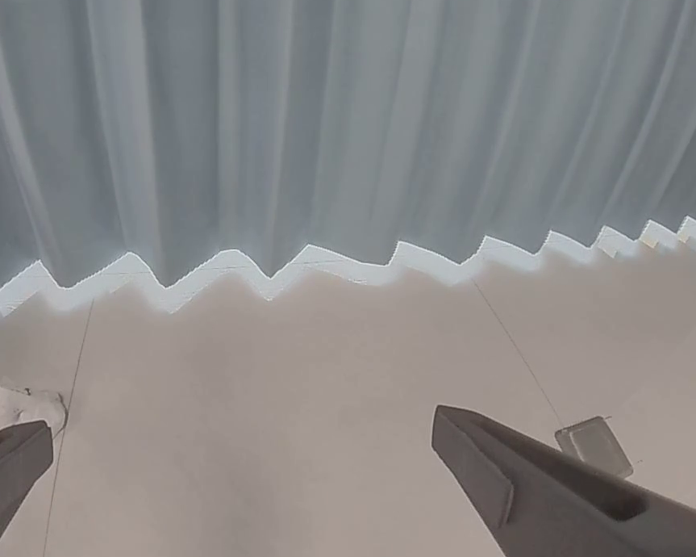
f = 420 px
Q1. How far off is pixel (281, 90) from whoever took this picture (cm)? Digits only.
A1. 56.3

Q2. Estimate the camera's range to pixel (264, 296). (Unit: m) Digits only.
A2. 0.775

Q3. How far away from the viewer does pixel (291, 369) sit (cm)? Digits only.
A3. 67.4

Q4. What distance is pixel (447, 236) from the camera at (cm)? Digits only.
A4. 85.8

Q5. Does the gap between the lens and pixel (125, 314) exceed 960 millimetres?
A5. No.

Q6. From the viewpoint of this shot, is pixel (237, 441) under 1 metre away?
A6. Yes.

